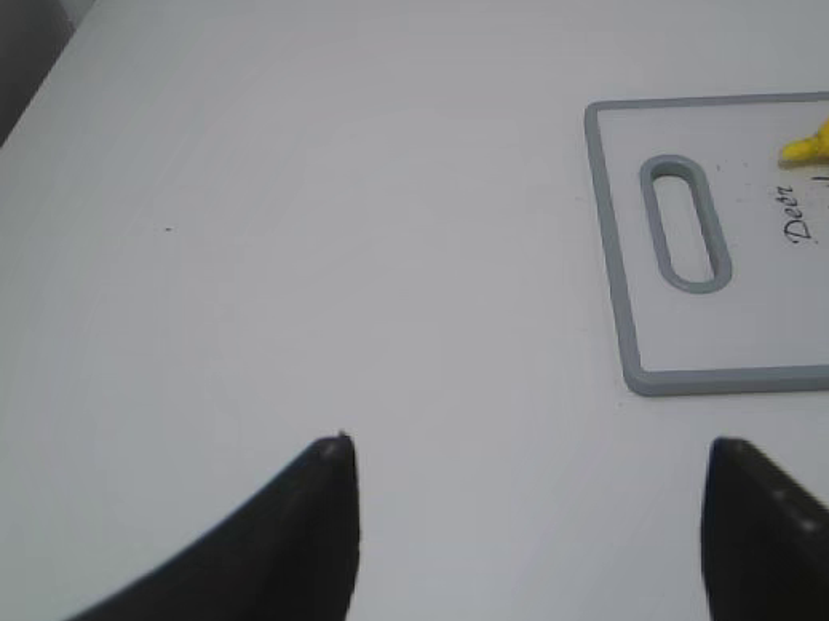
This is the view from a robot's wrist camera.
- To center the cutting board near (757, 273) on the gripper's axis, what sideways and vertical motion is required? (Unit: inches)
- 5.1 in to the right, 2.7 in down.
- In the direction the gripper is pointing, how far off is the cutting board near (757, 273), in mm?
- 304 mm.
